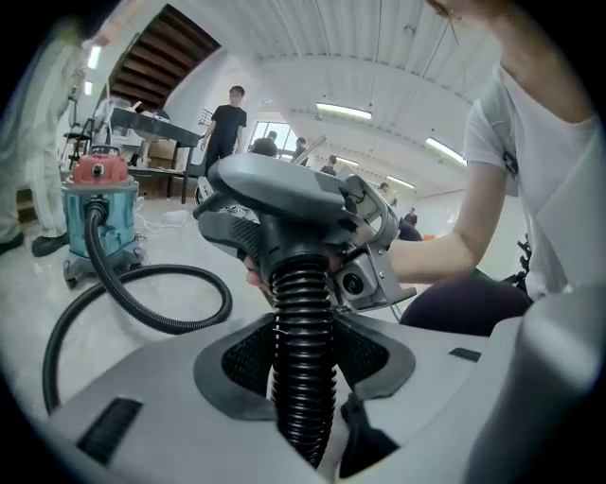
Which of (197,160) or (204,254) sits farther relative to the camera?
(197,160)

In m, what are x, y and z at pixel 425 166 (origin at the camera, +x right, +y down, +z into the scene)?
(3.875, -2.436, 3.367)

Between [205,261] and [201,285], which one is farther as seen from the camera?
[205,261]

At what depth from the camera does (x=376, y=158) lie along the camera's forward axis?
4494 mm

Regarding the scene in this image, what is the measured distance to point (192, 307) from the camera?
39.1 centimetres

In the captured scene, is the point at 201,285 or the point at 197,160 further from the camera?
the point at 197,160

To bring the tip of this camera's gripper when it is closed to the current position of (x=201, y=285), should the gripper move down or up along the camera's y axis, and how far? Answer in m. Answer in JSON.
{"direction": "down", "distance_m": 0.117}

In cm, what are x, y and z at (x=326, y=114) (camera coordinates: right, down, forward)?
(62.1, -341.1, 299.6)

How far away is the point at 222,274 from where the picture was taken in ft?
2.03

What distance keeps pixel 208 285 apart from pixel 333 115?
14.605ft

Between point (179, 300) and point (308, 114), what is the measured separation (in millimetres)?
4713

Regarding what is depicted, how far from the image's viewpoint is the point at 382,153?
396.4 cm

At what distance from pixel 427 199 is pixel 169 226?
25.543 feet

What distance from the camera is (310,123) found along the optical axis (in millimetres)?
3593

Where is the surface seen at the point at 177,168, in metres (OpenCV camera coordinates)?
(-1.787, -1.077, 1.519)

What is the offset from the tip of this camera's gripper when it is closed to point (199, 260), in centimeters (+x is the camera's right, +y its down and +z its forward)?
(-53.5, 3.2, 52.8)

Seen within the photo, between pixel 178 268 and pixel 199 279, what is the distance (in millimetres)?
99

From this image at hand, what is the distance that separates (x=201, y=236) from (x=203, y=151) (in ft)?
7.73

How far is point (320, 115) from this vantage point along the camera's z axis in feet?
9.96

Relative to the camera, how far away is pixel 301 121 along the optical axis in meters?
3.57

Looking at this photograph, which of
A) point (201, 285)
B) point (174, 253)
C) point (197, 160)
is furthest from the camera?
point (197, 160)

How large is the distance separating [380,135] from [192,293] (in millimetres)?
4494

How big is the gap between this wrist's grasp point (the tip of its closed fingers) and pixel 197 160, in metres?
3.18

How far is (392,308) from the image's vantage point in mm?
814

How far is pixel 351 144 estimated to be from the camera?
4159 mm

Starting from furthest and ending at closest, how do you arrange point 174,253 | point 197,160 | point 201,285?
point 197,160, point 174,253, point 201,285
